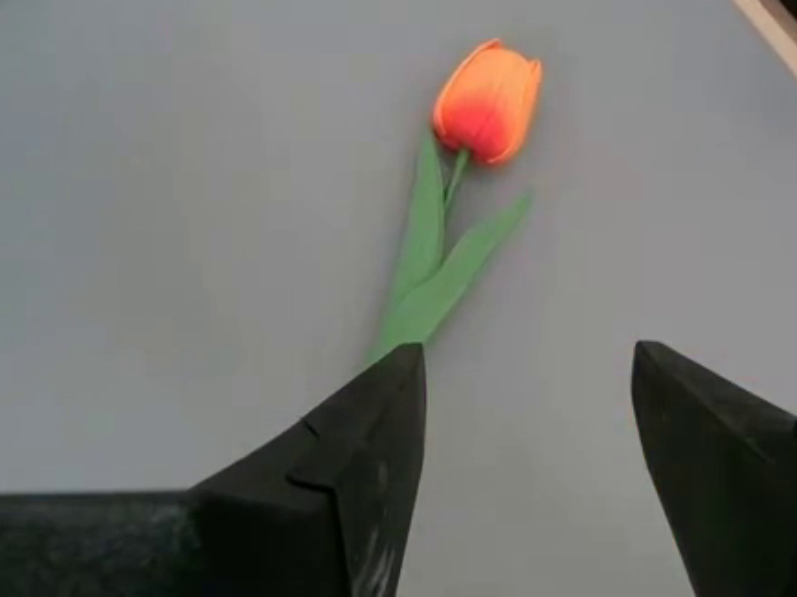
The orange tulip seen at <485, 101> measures 33 mm across.
